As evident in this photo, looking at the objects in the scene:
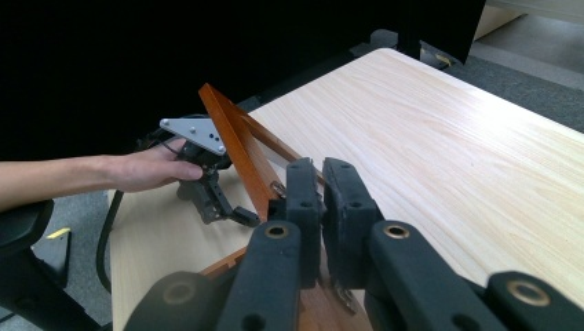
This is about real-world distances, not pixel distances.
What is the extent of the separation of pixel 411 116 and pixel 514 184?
0.561ft

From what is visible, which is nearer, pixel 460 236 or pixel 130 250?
pixel 460 236

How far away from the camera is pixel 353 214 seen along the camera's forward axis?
0.256 feet

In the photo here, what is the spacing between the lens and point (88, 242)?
1.37 m

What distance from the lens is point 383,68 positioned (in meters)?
0.57

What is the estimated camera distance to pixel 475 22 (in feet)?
4.73

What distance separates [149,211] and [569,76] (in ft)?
6.11

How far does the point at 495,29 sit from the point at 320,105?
1.89 m

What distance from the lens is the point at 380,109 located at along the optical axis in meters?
0.49

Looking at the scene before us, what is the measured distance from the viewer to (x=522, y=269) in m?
0.28

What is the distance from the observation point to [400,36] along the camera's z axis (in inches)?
59.82

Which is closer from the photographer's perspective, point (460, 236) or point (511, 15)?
point (460, 236)

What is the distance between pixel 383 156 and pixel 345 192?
14.07 inches

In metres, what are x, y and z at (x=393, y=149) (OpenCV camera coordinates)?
(0.147, -0.024, 0.428)

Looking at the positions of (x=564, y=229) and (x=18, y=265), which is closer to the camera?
(x=564, y=229)

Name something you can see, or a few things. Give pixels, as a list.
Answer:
- small metal catch (277, 186)

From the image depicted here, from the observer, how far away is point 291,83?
48.24 inches

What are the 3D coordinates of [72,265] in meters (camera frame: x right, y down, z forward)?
(-0.952, 0.432, 1.292)
